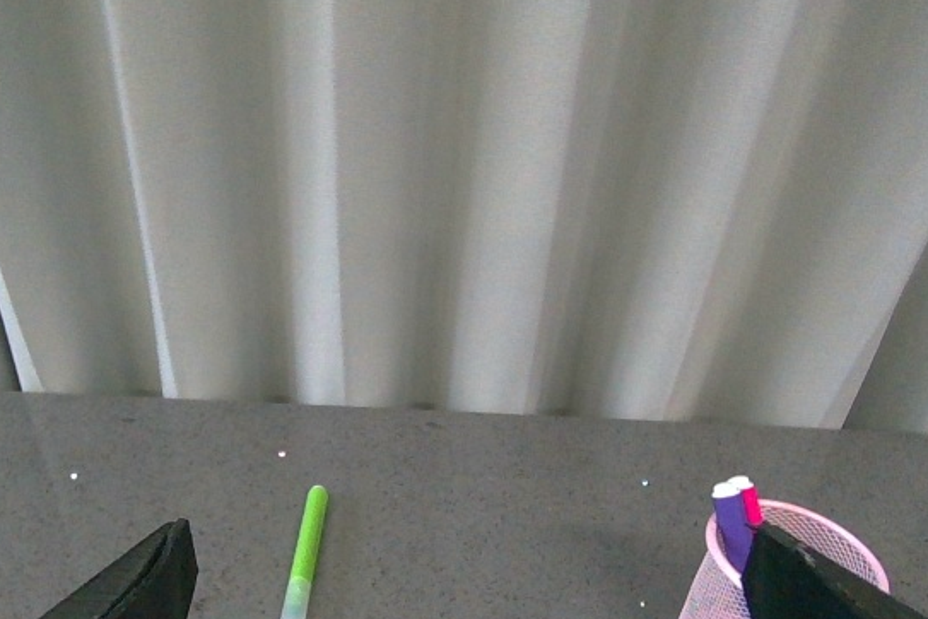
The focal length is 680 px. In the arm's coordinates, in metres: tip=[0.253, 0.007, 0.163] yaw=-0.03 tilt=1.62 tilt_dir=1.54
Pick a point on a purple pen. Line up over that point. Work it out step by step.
Purple pen: at (730, 508)
Spot straight below the gripper: below the picture
Offset right in the picture ≈ 0.170 m
Offset up in the picture ≈ 0.211 m
Picture right, in the arm's axes = (cos(yaw), sin(yaw)) = (cos(-0.03), sin(-0.03)) = (1.000, -0.030)
Picture up, in the arm's axes = (-sin(yaw), cos(yaw)) = (0.030, 1.000)
Move = offset right × picture right + offset up × picture up = 0.170 × (1.000, -0.030) + 0.211 × (0.030, 1.000) = (0.176, 0.206) m
New position = tip + move = (0.253, 0.007) + (0.176, 0.206) = (0.429, 0.213) m
Distance to move = √(0.176² + 0.206²) = 0.271 m
Lined up before the move (within 0.02 m)? 0.271 ≥ 0.02, so no
